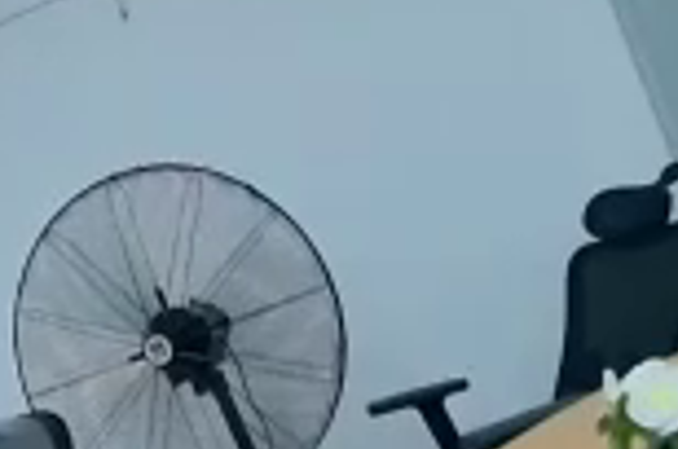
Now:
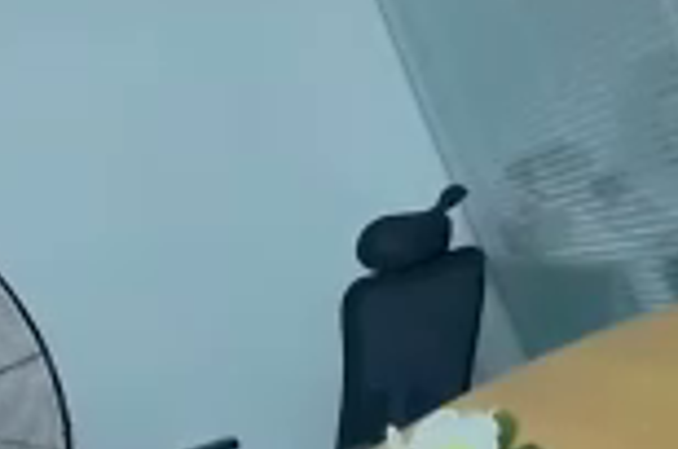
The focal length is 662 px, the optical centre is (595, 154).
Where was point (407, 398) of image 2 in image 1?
[621, 354]
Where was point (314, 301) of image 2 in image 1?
[547, 261]
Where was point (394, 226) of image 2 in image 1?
[617, 199]
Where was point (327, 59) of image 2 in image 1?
[560, 40]
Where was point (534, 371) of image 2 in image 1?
out of view
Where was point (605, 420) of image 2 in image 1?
out of view
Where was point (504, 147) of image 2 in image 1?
out of view
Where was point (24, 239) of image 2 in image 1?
[289, 197]
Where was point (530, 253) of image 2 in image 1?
out of view
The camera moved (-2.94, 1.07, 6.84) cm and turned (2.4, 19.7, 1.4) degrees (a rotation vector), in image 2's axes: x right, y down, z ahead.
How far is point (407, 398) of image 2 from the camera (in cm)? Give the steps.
Match in image 1: (621, 354)
Lens distortion: too large to triangulate
Depth ~ 130.4 cm
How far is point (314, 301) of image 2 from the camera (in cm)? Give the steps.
Match in image 1: (547, 261)
Lens distortion: too large to triangulate
Depth ~ 159.5 cm
